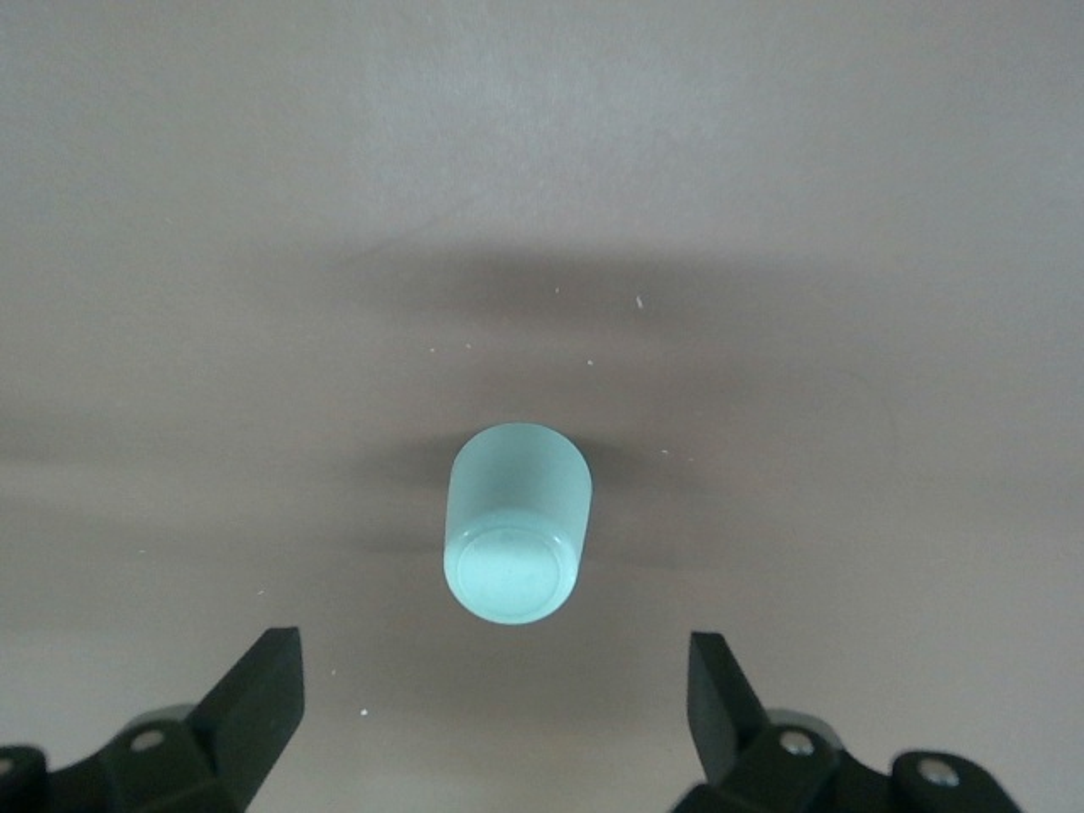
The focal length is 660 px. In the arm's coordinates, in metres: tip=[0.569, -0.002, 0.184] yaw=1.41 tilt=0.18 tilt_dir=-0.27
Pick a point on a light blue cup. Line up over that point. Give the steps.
Light blue cup: pixel (520, 478)
Going straight down, the gripper lands at: (528, 420)
Offset right in the image ≈ -0.001 m
Offset up in the image ≈ -0.012 m
Image right, in the arm's axes = (cos(yaw), sin(yaw)) = (cos(1.41), sin(1.41)) = (0.160, 0.987)
Image up, in the arm's axes = (-sin(yaw), cos(yaw)) = (-0.987, 0.160)
Move = offset right × image right + offset up × image up = -0.001 × (0.160, 0.987) + (-0.012) × (-0.987, 0.160) = (0.012, -0.003) m
Target = tip + move = (0.569, -0.002) + (0.012, -0.003) = (0.581, -0.005) m
Length of the move = √(0.012² + (-0.003)²) = 0.012 m
Already lined up (within 0.02 m)? 0.012 < 0.02, so yes
